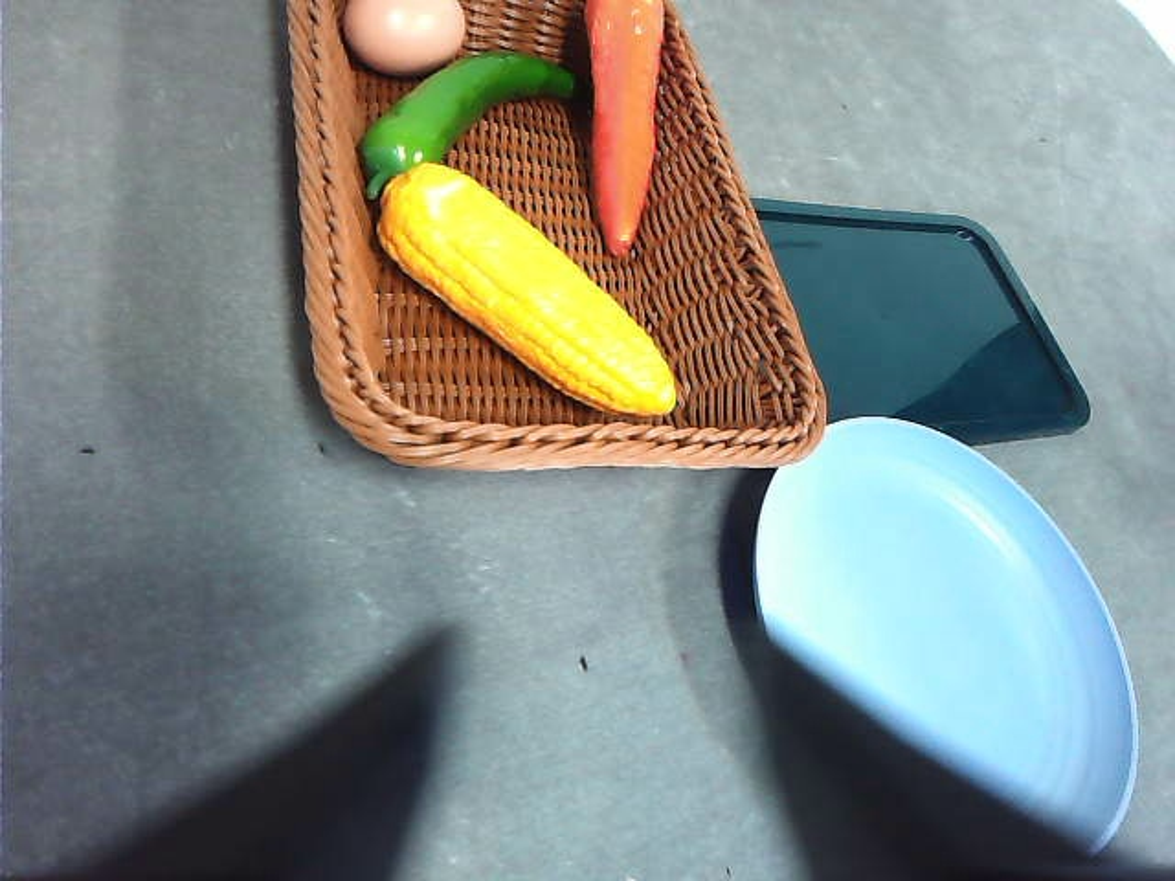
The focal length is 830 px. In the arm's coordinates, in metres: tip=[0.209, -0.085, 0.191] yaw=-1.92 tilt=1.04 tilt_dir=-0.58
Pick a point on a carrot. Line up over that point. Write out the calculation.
Carrot: pixel (625, 112)
Spot straight below the gripper: (395, 859)
Error right in the image ≈ 0.051 m
Error up in the image ≈ 0.318 m
Image right, in the arm's axes = (cos(yaw), sin(yaw)) = (cos(-1.92), sin(-1.92)) = (-0.342, -0.940)
Image up, in the arm's axes = (-sin(yaw), cos(yaw)) = (0.940, -0.342)
Move = error right * image right + error up * image up = 0.051 * (-0.342, -0.940) + 0.318 * (0.940, -0.342) = (0.281, -0.157) m
New position = tip + move = (0.209, -0.085) + (0.281, -0.157) = (0.490, -0.242) m
Distance to move = sqrt(0.281^2 + (-0.157)^2) = 0.322 m
Lined up already (within 0.02 m)? 0.322 >= 0.02, so no
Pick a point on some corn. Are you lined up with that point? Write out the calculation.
Corn: pixel (524, 289)
Spot straight below the gripper: (395, 859)
Error right in the image ≈ 0.010 m
Error up in the image ≈ 0.187 m
Image right, in the arm's axes = (cos(yaw), sin(yaw)) = (cos(-1.92), sin(-1.92)) = (-0.342, -0.940)
Image up, in the arm's axes = (-sin(yaw), cos(yaw)) = (0.940, -0.342)
Move = error right * image right + error up * image up = 0.010 * (-0.342, -0.940) + 0.187 * (0.940, -0.342) = (0.172, -0.073) m
New position = tip + move = (0.209, -0.085) + (0.172, -0.073) = (0.381, -0.158) m
Distance to move = sqrt(0.172^2 + (-0.073)^2) = 0.187 m
Lined up (within 0.02 m)? 0.187 >= 0.02, so no
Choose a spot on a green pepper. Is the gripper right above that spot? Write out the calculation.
Green pepper: pixel (439, 109)
Spot straight below the gripper: (395, 859)
Error right in the image ≈ -0.033 m (measured parallel to the ground, though from here the point appears right of the landing spot)
Error up in the image ≈ 0.287 m
Image right, in the arm's axes = (cos(yaw), sin(yaw)) = (cos(-1.92), sin(-1.92)) = (-0.342, -0.940)
Image up, in the arm's axes = (-sin(yaw), cos(yaw)) = (0.940, -0.342)
Move = error right * image right + error up * image up = -0.033 * (-0.342, -0.940) + 0.287 * (0.940, -0.342) = (0.281, -0.067) m
New position = tip + move = (0.209, -0.085) + (0.281, -0.067) = (0.490, -0.152) m
Distance to move = sqrt(0.281^2 + (-0.067)^2) = 0.289 m
Lined up (within 0.02 m)? 0.289 >= 0.02, so no
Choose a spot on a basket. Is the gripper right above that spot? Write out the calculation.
Basket: pixel (347, 347)
Spot straight below the gripper: (395, 859)
Error right in the image ≈ -0.047 m
Error up in the image ≈ 0.129 m
Image right, in the arm's axes = (cos(yaw), sin(yaw)) = (cos(-1.92), sin(-1.92)) = (-0.342, -0.940)
Image up, in the arm's axes = (-sin(yaw), cos(yaw)) = (0.940, -0.342)
Move = error right * image right + error up * image up = -0.047 * (-0.342, -0.940) + 0.129 * (0.940, -0.342) = (0.137, 0.000) m
New position = tip + move = (0.209, -0.085) + (0.137, 0.000) = (0.346, -0.085) m
Distance to move = sqrt(0.137^2 + 0.000^2) = 0.137 m
Lined up (within 0.02 m)? 0.137 >= 0.02, so no
